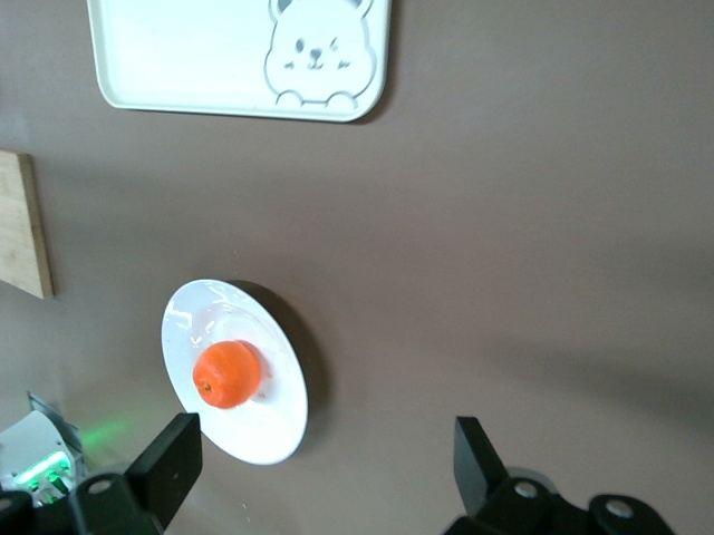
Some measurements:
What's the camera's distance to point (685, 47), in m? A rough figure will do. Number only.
0.25
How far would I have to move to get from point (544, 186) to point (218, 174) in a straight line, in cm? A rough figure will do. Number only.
33
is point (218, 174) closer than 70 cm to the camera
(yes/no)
yes
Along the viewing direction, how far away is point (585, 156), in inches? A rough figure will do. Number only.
11
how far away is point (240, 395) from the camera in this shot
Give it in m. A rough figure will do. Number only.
0.47
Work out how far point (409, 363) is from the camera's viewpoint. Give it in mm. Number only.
399
